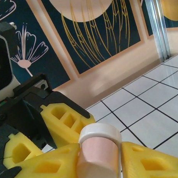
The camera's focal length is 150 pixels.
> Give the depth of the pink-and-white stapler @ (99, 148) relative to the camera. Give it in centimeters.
roughly 7.9 centimeters
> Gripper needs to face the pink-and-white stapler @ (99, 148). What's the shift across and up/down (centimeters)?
left by 0.1 centimeters, then up by 1.2 centimeters
